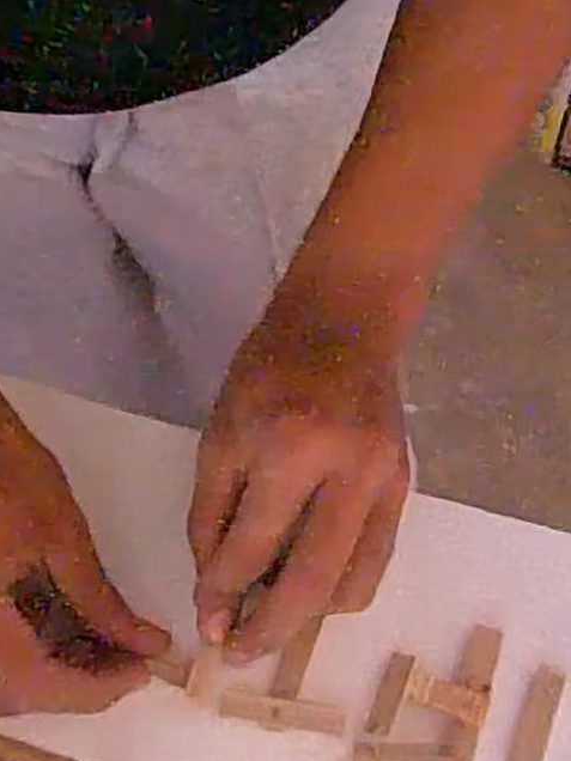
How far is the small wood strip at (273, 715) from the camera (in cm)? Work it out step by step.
Opposite edges: (219, 703), (344, 724)
Physical span: about 4.9 cm
Apparent span = sqrt((344 - 219)^2 + (724 - 703)^2) = 127 px
Focal length: about 860 px
Depth = focal length * physical span / apparent span = 860 * 4.9 / 127 = 33.2 cm
